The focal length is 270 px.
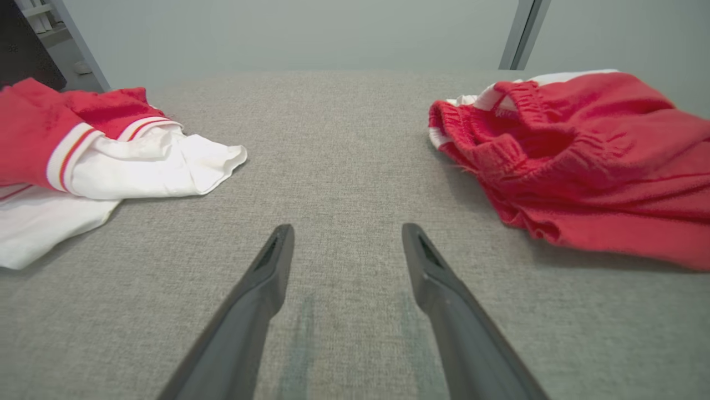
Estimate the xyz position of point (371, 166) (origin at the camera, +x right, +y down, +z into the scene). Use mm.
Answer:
(12, -33, 195)

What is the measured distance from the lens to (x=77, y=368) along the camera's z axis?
118mm

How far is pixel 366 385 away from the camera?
0.366 feet

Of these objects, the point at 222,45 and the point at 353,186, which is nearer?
the point at 353,186

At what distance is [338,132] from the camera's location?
0.228 meters

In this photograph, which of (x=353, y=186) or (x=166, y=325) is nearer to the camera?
(x=166, y=325)

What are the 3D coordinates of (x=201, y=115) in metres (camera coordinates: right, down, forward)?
(-0.154, -0.098, 0.268)

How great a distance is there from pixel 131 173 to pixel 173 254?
76 millimetres

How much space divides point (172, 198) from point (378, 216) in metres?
0.140

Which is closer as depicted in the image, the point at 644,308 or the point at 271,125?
the point at 644,308

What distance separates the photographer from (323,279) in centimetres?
14.0

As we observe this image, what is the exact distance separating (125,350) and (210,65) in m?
0.688

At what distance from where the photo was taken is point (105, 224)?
0.171 metres

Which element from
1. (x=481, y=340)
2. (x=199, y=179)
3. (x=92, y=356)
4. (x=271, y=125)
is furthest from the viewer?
(x=271, y=125)

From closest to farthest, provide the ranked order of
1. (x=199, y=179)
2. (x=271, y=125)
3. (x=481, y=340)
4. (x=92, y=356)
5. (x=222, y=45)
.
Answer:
1. (x=481, y=340)
2. (x=92, y=356)
3. (x=199, y=179)
4. (x=271, y=125)
5. (x=222, y=45)

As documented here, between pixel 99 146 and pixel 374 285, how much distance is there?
0.697ft

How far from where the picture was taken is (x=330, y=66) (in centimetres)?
62.1

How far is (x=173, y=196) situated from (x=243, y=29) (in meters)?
0.557

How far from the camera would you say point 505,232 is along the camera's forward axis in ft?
0.504

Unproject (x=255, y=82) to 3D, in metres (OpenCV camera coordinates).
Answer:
(-0.123, -0.161, 0.330)

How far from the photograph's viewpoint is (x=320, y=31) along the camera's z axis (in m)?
0.570

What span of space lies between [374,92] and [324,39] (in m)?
0.394

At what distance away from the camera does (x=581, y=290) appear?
0.431 ft
